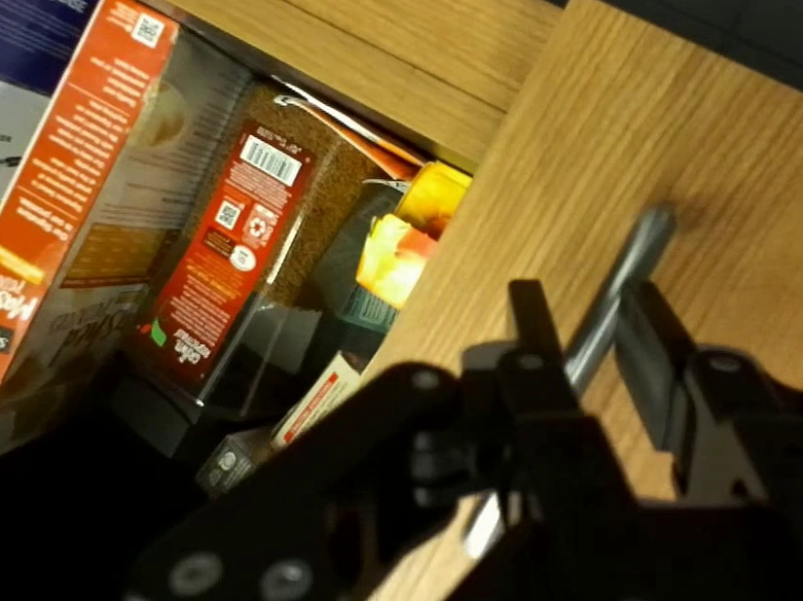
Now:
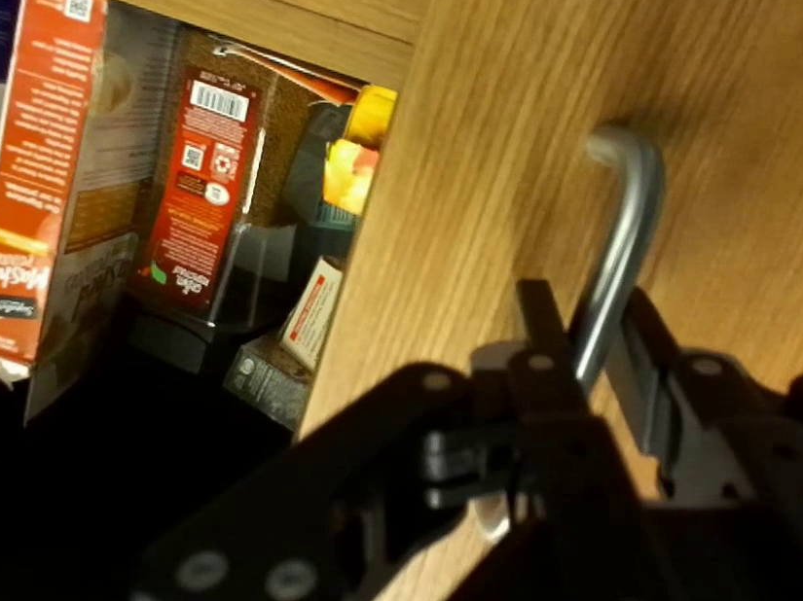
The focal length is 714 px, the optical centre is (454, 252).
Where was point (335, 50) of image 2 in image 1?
[404, 98]
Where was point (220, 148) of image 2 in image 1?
[259, 210]
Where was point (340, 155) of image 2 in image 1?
[385, 232]
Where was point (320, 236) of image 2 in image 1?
[345, 332]
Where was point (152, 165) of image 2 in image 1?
[184, 217]
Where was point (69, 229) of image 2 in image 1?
[72, 262]
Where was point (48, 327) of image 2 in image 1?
[17, 366]
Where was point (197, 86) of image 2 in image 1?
[251, 140]
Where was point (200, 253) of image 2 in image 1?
[209, 320]
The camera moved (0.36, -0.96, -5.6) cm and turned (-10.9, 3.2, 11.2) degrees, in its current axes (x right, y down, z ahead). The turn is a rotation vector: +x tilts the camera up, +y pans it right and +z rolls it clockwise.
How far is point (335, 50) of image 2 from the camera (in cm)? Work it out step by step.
In image 1: (404, 98)
Lens distortion: small
With the camera's turn undone = (404, 98) rotated by (10.9, -3.2, -11.2) degrees = (315, -35)
Disparity in y = -35 - 50 = -85 px
Pixels from centre = -35 - 252 = -287 px
Depth = (focal length · move down - pixels from centre · move ahead) / disparity = (714 · (-0.96) - (-287) · (-5.6)) / (-85) = (-685.44 - 1607.2) / (-85) = -2292.64 / (-85) = 27.0 cm
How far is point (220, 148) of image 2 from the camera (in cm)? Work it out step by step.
In image 1: (259, 210)
Lens distortion: small
With the camera's turn undone = (259, 210) rotated by (10.9, -3.2, -11.2) degrees = (192, 114)
Disparity in y = 114 - 148 = -34 px
Pixels from centre = 114 - 252 = -138 px
Depth = (focal length · move down - pixels from centre · move ahead) / disparity = (714 · (-0.96) - (-138) · (-5.6)) / (-34) = (-685.44 - 772.8) / (-34) = -1458.24 / (-34) = 42.9 cm
